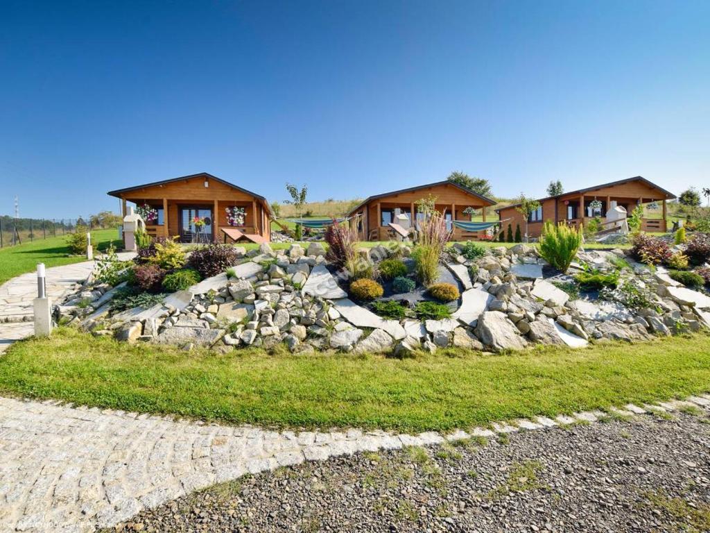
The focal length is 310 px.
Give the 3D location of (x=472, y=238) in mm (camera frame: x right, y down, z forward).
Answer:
(6409, -1531, 16656)

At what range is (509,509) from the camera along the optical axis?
5.62 ft

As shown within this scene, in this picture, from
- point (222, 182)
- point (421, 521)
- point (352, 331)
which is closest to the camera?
point (421, 521)

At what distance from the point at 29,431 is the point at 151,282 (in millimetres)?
3378

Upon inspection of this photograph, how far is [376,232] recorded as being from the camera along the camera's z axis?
56.1 ft

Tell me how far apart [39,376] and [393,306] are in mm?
4518

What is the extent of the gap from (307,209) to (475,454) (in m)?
35.3

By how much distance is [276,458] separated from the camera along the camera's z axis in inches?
85.0

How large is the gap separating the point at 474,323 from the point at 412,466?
328cm

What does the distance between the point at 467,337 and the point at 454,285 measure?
130 cm

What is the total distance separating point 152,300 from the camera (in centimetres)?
522

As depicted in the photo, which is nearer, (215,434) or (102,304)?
(215,434)

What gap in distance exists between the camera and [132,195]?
14.8 metres

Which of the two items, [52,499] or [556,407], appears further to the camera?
[556,407]

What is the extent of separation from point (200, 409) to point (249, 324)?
199 cm

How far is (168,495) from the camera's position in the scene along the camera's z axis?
1.81m

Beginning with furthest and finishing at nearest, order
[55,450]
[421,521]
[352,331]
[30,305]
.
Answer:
[30,305] → [352,331] → [55,450] → [421,521]

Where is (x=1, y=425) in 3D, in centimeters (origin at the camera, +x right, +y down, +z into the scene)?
(-288, 129, 249)

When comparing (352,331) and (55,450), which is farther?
(352,331)

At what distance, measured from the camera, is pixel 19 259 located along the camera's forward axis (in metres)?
10.1

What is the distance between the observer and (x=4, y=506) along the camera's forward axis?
171 centimetres

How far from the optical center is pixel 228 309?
514 centimetres

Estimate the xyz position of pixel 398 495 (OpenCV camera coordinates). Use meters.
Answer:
(0.26, 1.37, 1.83)
